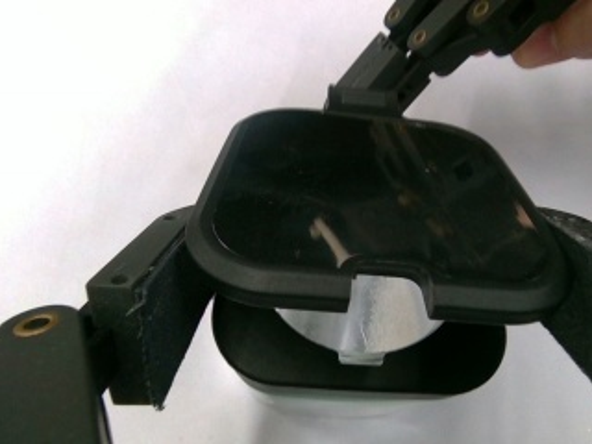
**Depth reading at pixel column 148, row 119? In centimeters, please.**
23.7

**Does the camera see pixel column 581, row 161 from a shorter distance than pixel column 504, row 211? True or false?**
false

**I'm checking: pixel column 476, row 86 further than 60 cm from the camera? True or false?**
false

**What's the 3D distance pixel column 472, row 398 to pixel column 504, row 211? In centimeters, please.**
11.5

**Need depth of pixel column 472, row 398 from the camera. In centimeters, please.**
16.4

